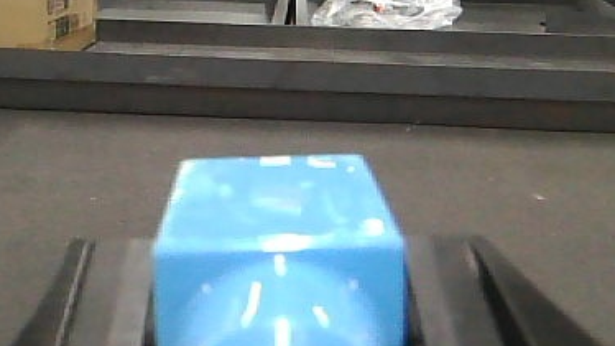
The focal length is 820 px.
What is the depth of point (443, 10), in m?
1.633
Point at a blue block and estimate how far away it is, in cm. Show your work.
Pixel: (280, 252)
Endpoints: (155, 327), (405, 323)
Size in the image = √((405 - 155)² + (327 - 323)²) = 250 px
Physical size ≈ 2.8 cm
Distance from the camera = focal length · physical size / size in the image = 820 · 2.8 / 250 = 9.2 cm
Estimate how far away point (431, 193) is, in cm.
79.8
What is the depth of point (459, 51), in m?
1.180
